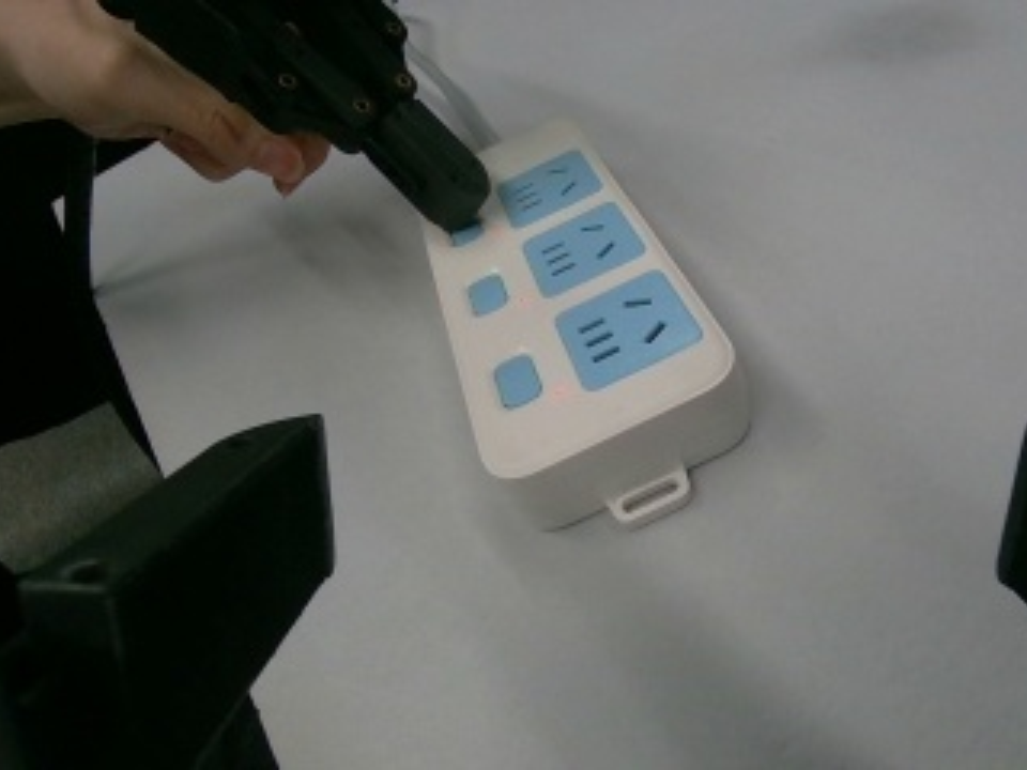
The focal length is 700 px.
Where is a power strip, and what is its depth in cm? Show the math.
Location: (601, 373)
Edges: (468, 408), (673, 264)
Apparent span = sqrt((673 - 468)**2 + (408 - 264)**2) = 251 px
Physical span ~ 7.0 cm
Distance from the camera = focal length * physical span / apparent span = 700 * 7.0 / 251 = 19.5 cm
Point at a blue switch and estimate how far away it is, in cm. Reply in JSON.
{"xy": [515, 373], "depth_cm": 19.1}
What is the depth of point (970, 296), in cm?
19.7
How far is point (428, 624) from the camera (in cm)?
18.4
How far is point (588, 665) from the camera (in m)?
0.163
